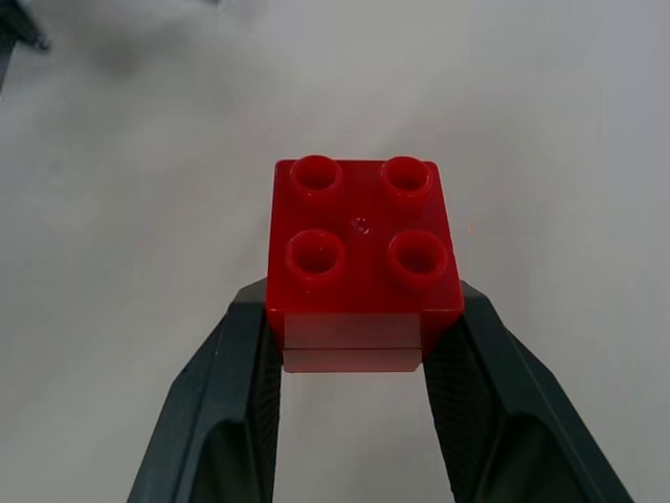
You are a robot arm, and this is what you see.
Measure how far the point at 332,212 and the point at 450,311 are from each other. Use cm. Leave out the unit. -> 3
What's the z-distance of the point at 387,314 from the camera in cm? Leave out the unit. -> 7
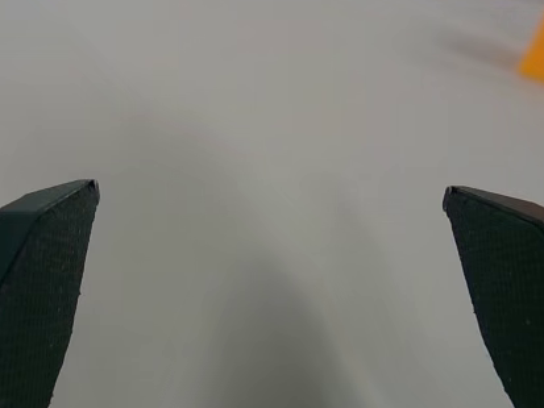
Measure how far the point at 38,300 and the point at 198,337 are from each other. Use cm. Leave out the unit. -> 6
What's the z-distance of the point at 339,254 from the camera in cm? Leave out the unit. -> 16
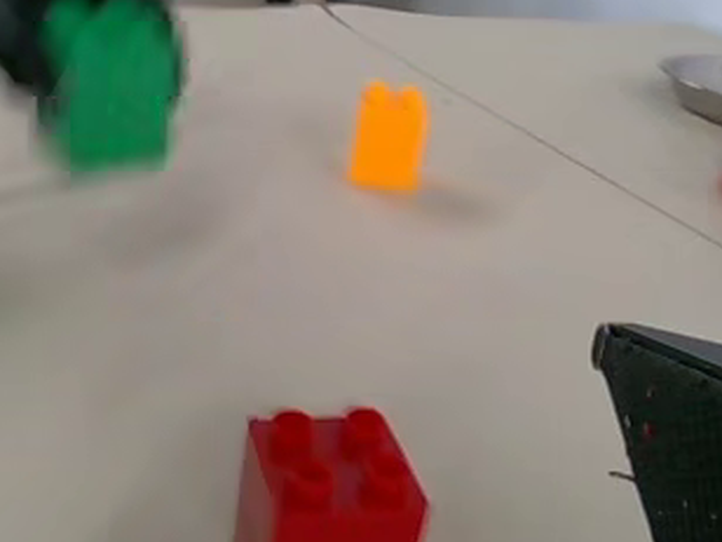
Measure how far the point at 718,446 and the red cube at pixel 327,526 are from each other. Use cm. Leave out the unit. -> 11
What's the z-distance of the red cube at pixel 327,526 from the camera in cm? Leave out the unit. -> 18
